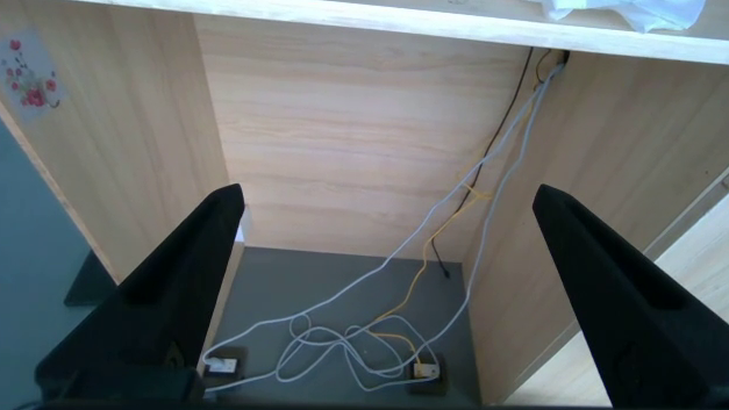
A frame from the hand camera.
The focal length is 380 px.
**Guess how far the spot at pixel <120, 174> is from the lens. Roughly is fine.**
58 cm

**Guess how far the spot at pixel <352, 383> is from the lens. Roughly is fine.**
99 cm

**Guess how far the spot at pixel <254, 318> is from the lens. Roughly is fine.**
107 cm

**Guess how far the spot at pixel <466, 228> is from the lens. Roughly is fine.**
113 cm

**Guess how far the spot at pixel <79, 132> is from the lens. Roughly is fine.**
50 cm

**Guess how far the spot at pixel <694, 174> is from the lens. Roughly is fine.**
46 cm

